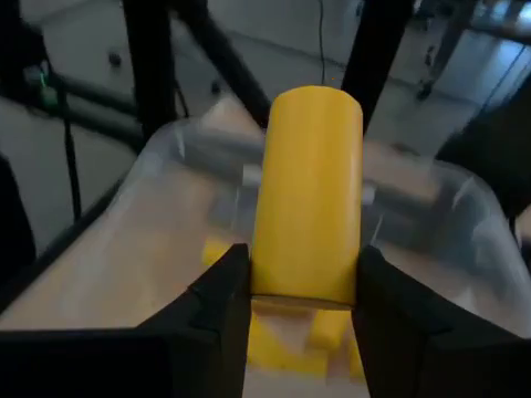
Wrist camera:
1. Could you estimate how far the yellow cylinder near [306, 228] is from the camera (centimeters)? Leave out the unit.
9
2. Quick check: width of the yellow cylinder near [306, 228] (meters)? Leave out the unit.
0.03
